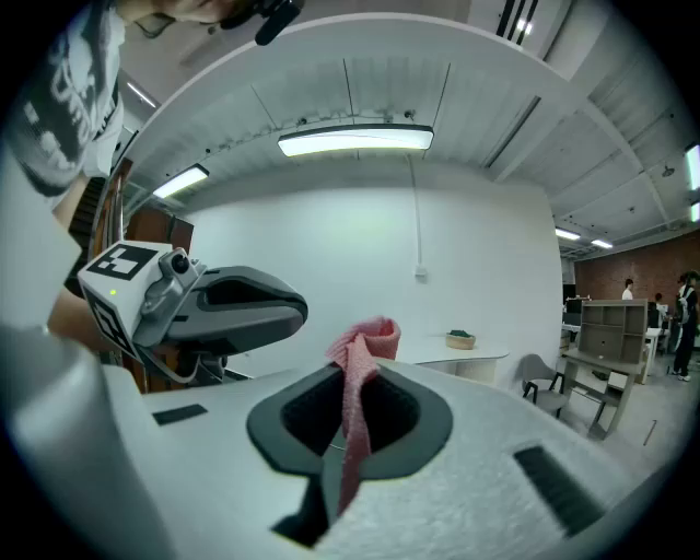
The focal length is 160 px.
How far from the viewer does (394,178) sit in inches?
60.67

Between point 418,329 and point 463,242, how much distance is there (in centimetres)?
93.8

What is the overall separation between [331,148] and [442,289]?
1.525 meters

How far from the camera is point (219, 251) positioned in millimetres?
1735

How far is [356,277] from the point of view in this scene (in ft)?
4.873

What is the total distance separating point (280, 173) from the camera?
1.733 metres

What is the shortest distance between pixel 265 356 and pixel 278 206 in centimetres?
164.0

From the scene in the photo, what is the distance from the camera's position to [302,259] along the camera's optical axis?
61.72 inches

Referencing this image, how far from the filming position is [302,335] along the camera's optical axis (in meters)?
1.490

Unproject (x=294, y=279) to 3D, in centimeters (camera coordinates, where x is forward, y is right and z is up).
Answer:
(155.6, -55.6, -4.1)

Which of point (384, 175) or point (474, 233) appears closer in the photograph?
point (474, 233)

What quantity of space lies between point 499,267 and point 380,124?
166.6 centimetres

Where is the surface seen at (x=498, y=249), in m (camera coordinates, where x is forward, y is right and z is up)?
(1.337, 1.490, 0.258)

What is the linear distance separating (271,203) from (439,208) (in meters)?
1.808

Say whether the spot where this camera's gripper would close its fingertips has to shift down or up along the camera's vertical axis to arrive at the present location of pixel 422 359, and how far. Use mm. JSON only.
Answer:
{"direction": "down", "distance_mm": 442}

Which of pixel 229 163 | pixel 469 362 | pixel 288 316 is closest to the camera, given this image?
pixel 288 316

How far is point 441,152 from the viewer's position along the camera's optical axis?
1408 mm

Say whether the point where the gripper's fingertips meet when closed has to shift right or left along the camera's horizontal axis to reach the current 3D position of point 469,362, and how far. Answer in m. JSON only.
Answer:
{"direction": "right", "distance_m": 0.803}

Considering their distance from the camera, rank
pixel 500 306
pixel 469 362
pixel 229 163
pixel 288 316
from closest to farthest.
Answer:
pixel 288 316, pixel 469 362, pixel 500 306, pixel 229 163

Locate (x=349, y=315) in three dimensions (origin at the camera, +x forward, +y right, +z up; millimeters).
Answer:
(1457, -20, -364)

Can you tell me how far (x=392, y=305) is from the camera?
142.0 centimetres

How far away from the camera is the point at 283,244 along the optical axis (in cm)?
161.4

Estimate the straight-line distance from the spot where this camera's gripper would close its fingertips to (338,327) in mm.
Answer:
1420

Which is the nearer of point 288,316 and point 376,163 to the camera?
point 288,316

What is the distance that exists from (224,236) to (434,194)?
2.487 m

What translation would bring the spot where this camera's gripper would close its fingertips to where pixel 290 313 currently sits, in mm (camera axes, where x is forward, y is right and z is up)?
(2, -36, 27)

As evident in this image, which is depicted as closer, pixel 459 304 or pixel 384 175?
pixel 459 304
